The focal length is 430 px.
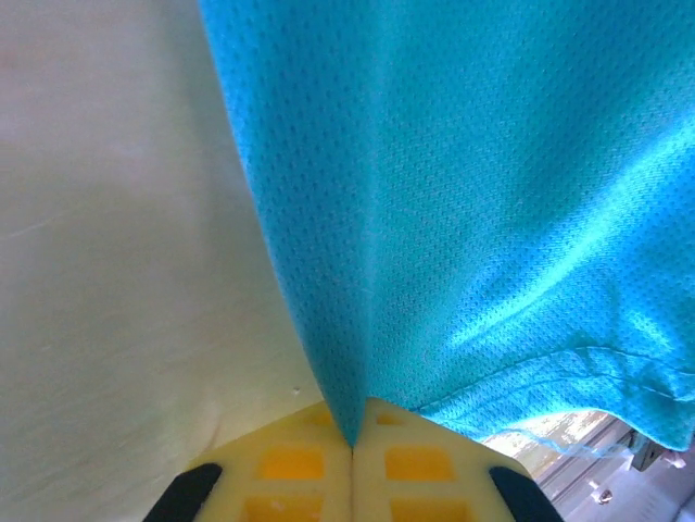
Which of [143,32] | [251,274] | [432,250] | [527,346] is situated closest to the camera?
[143,32]

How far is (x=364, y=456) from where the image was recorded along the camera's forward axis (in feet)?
0.219

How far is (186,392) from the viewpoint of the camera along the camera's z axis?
72 millimetres

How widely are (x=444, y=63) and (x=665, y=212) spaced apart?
0.245ft

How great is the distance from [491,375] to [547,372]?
0.065 ft

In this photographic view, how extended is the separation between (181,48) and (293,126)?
0.017 m

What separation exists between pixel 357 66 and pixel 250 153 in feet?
0.066

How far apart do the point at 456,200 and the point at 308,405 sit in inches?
2.07

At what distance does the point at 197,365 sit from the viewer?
71 millimetres

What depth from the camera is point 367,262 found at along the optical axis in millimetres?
79

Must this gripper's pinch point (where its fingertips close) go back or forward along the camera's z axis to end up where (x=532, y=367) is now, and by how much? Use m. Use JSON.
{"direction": "forward", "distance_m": 0.025}

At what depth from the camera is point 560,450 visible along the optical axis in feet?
0.625

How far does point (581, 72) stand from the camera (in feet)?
0.279

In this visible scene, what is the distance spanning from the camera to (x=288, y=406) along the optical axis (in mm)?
86

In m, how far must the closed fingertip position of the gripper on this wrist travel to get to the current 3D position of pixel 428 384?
0.022

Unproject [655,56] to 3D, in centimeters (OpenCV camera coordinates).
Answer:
(6.2, -4.1, 8.5)

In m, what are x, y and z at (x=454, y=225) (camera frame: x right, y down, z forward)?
(0.023, -0.007, 0.090)

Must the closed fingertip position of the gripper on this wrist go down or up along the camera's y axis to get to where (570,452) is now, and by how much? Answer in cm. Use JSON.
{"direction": "down", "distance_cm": 6.1}

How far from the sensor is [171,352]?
6.7 cm

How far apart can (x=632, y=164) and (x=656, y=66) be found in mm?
22

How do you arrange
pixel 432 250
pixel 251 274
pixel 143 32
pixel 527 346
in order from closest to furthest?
pixel 143 32 → pixel 251 274 → pixel 432 250 → pixel 527 346

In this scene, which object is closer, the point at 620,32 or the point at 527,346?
the point at 620,32

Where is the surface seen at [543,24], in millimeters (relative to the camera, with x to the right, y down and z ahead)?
(36, -44, 78)

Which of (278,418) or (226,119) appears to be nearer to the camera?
(226,119)

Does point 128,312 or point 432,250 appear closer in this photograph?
point 128,312

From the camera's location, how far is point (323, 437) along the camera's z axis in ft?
0.239

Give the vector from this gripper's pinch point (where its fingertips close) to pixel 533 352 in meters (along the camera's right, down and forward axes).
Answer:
(0.051, -0.004, 0.024)
